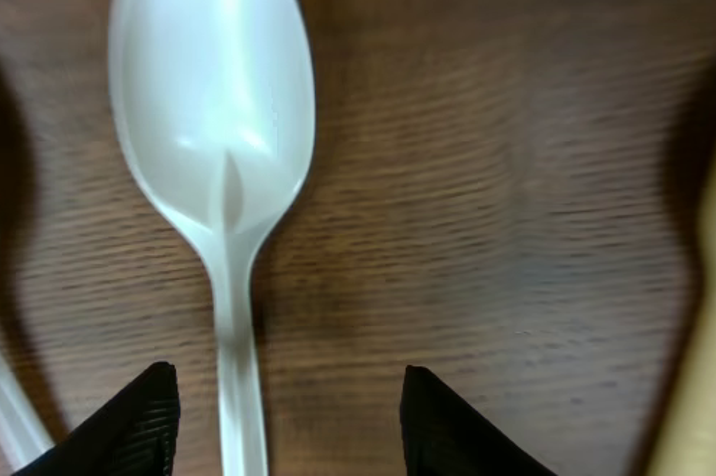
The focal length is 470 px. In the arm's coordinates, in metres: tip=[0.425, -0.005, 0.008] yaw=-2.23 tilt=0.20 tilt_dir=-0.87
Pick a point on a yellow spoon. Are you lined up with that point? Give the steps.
Yellow spoon: pixel (695, 449)
Going straight down, the gripper lands at: (285, 346)
Error right in the picture ~ 0.101 m
Error up in the picture ~ -0.026 m
Picture right, in the arm's axes = (cos(yaw), sin(yaw)) = (cos(-2.23), sin(-2.23)) = (-0.612, -0.790)
Picture up, in the arm's axes = (-sin(yaw), cos(yaw)) = (0.790, -0.612)
Move = error right * picture right + error up * picture up = 0.101 * (-0.612, -0.790) + (-0.026) * (0.790, -0.612) = (-0.082, -0.064) m
New position = tip + move = (0.425, -0.005) + (-0.082, -0.064) = (0.343, -0.069) m
Length of the move = sqrt((-0.082)**2 + (-0.064)**2) = 0.104 m
Lined up (within 0.02 m)? 0.104 >= 0.02, so no
